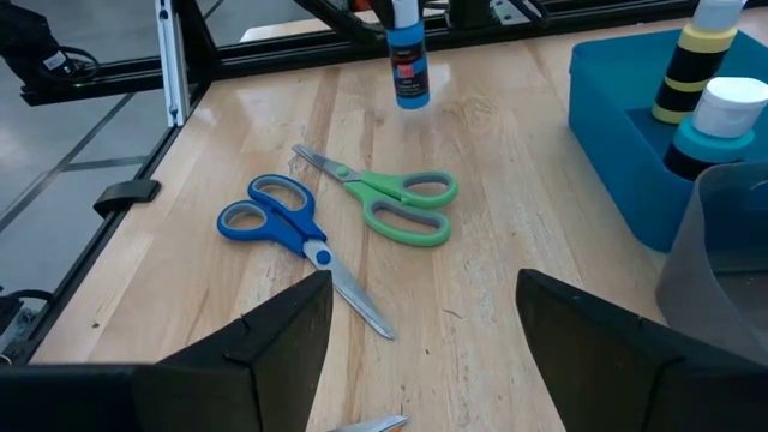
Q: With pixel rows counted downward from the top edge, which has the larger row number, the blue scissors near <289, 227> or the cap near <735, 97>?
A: The blue scissors.
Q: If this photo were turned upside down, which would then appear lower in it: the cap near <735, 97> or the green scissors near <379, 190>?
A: The cap.
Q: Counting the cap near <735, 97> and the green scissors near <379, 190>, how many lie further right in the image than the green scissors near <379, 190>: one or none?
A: One.
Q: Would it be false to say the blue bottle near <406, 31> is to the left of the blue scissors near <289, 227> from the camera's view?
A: Yes.
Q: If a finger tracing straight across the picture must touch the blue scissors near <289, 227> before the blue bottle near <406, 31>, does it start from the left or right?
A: Left.
